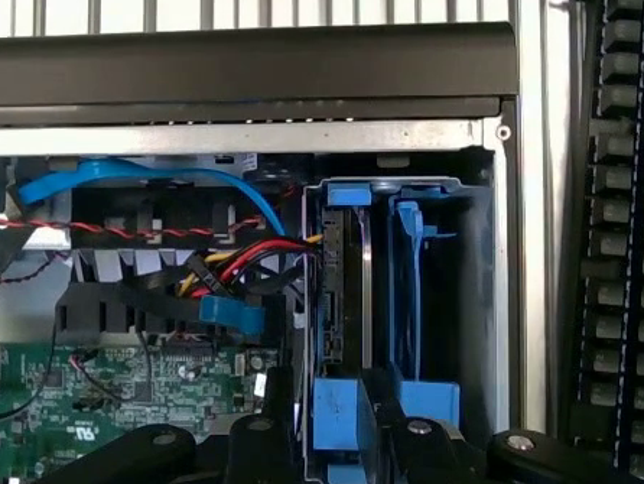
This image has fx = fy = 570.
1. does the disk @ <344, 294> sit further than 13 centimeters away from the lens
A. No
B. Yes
B. Yes
